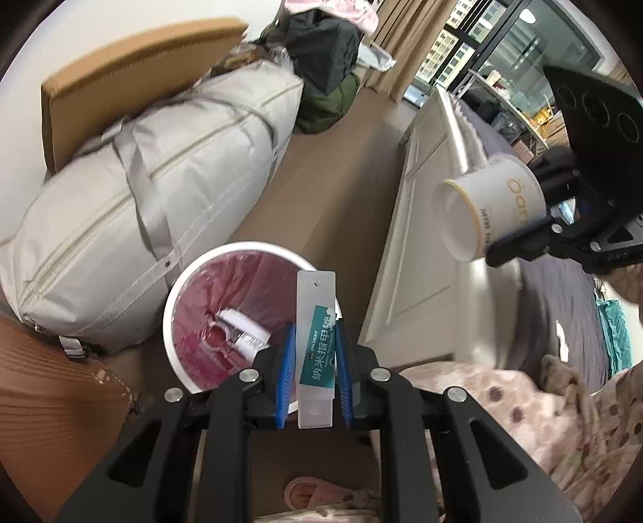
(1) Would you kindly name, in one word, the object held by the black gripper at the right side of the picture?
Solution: Cup
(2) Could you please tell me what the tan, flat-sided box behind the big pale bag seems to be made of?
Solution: Brown cardboard
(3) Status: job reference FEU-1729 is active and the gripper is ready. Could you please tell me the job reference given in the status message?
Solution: The job reference is FEU-1729.
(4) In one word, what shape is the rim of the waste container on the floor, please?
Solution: Round
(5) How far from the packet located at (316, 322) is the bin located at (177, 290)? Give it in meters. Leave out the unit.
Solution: 0.27
